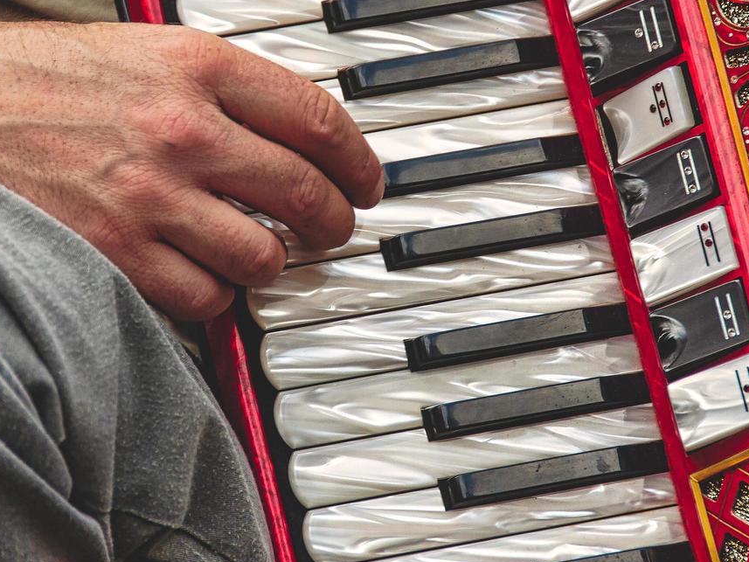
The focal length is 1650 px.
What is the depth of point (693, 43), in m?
0.574
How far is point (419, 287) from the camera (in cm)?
58.9
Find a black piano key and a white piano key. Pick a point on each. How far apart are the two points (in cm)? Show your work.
Black piano key: at (533, 405), depth ≈ 57.9 cm
White piano key: at (450, 455), depth ≈ 57.8 cm
Gap across the image ≈ 3.4 cm
Depth gap = 57.9 - 57.8 = 0.1 cm
Straight-line distance = sqrt(gap across the image^2 + depth gap^2) = sqrt(3.4^2 + 0.1^2) = 3.4 cm
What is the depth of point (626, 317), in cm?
58.6
